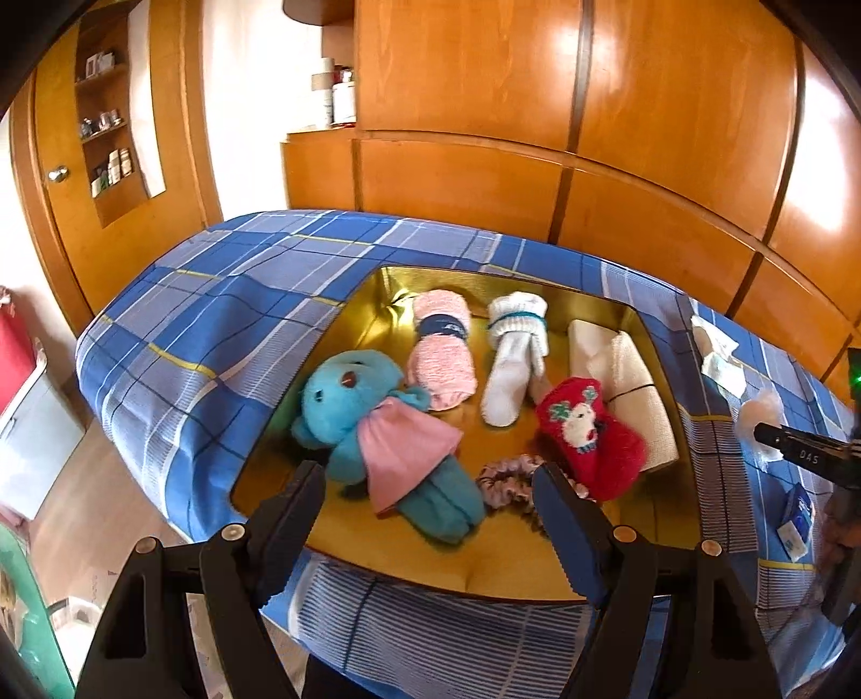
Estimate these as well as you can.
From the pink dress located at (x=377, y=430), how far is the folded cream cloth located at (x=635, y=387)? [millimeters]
186 mm
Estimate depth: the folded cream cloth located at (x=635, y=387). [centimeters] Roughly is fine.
21 cm
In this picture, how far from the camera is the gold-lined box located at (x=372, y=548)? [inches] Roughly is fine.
7 in
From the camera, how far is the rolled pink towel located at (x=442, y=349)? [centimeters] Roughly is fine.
25 cm
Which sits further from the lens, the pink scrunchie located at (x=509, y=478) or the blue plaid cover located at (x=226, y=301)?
the blue plaid cover
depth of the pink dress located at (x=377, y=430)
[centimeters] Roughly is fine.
20 cm
